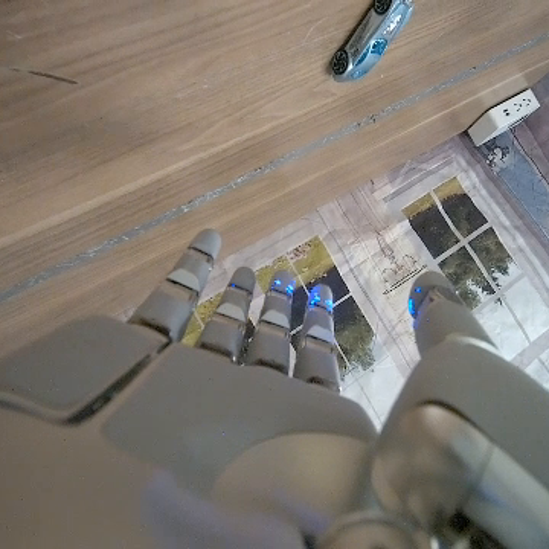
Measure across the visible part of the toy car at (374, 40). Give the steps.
Real span: about 2.8 cm
Edges: (355, 27), (386, 49)
Span in pixels = sqrt((386 - 355)^2 + (49 - 27)^2) = 38 px
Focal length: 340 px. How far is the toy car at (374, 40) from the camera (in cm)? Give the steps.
Depth = focal length * real span / span in pixels = 340 * 2.8 / 38 = 25.1 cm
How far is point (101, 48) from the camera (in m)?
0.165
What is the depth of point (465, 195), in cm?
75.2
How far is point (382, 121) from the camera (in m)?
0.455
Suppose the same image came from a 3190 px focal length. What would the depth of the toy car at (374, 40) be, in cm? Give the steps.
Depth = focal length * real span / span in pixels = 3190 * 2.8 / 38 = 235.1 cm
